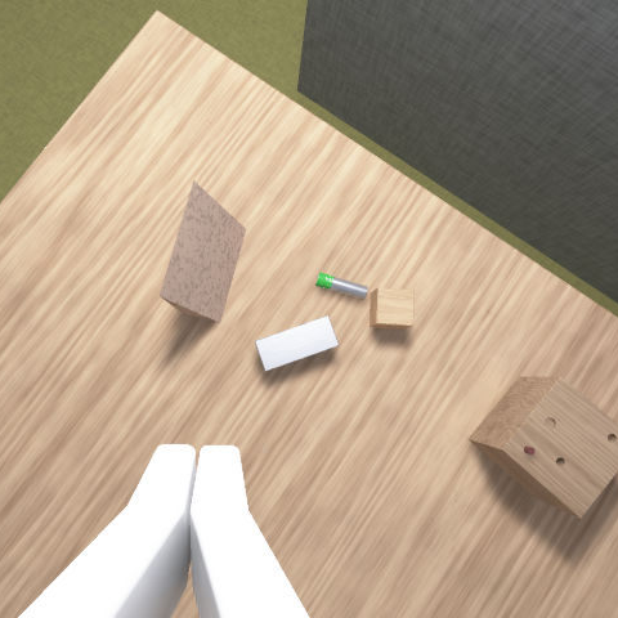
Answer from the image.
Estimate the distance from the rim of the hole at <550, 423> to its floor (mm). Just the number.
4

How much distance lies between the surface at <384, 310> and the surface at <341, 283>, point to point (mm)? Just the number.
51

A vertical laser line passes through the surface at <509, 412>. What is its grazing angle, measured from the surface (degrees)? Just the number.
0

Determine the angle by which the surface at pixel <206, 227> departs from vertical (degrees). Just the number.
21

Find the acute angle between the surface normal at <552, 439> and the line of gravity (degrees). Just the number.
0

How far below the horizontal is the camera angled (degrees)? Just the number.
81

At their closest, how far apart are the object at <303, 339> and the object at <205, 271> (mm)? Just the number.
40

